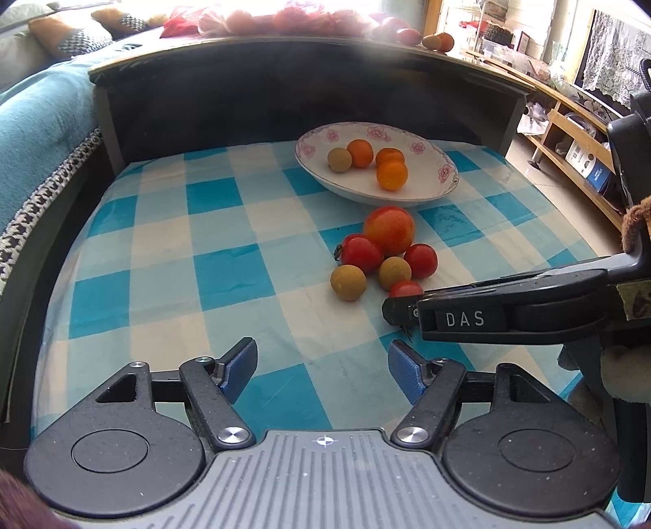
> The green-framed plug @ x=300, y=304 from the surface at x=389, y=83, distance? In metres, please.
I can't find the green-framed plug in this picture.
